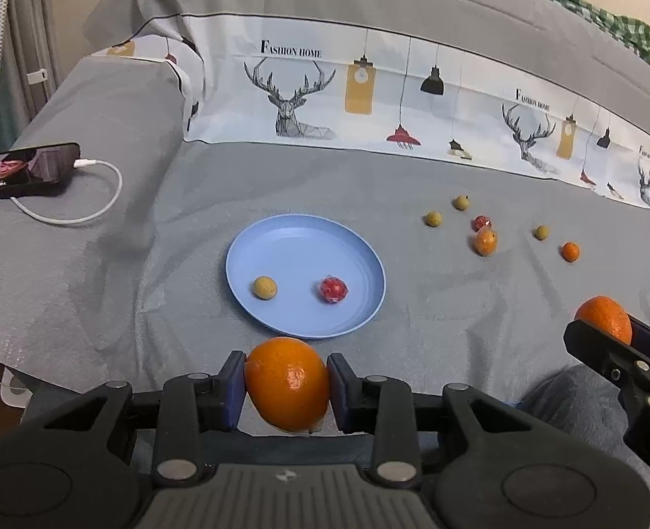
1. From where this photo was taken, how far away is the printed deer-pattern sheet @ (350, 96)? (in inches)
That's 29.9 inches.
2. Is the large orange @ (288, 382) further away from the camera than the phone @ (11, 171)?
no
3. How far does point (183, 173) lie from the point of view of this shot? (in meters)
0.586 meters.
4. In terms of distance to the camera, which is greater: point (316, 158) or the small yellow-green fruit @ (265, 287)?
Probably point (316, 158).
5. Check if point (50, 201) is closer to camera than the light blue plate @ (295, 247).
yes
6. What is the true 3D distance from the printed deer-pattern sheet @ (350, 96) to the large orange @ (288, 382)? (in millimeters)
Roughly 758 millimeters.
